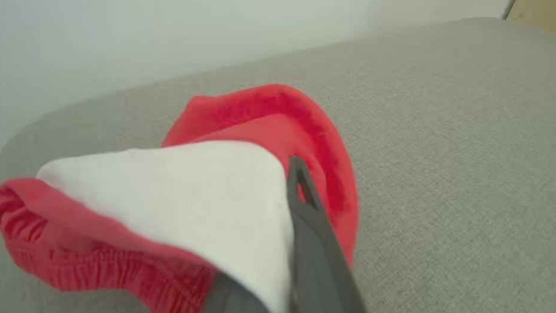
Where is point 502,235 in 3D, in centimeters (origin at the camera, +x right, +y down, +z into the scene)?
(16.1, 5.6, 20.7)

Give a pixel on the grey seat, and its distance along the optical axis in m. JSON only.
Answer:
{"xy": [482, 152], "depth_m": 0.268}

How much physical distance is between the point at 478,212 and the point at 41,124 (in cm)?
41.1

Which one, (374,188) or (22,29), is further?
(22,29)

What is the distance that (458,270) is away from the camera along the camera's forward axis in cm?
18.7

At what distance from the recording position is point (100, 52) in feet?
1.666

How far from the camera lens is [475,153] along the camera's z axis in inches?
10.56

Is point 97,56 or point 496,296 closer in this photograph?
point 496,296

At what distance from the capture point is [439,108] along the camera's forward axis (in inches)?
12.56

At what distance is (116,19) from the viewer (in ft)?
1.623

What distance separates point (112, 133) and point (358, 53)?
12.95 inches

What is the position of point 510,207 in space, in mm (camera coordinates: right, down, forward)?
(179, 40, 225)

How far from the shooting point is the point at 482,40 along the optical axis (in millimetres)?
461

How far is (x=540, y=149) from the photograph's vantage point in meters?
0.274

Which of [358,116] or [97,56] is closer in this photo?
[358,116]

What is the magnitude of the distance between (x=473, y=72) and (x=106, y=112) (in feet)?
1.429

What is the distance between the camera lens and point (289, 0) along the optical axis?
0.625 m

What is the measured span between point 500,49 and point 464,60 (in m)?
0.084
